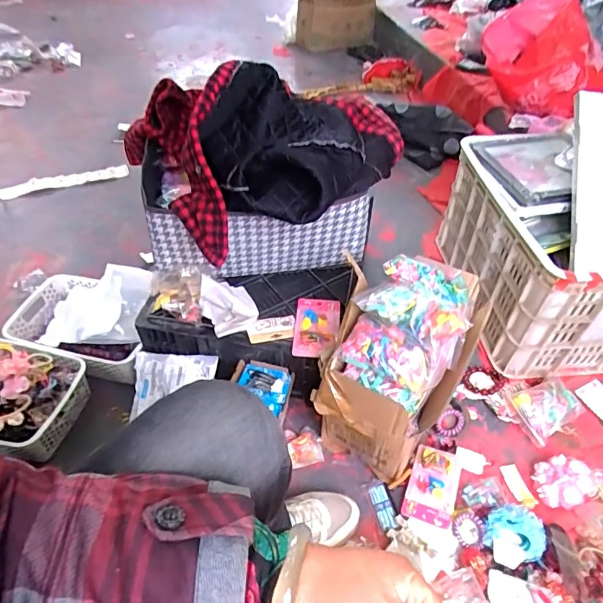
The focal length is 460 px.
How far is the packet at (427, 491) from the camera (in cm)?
79.4
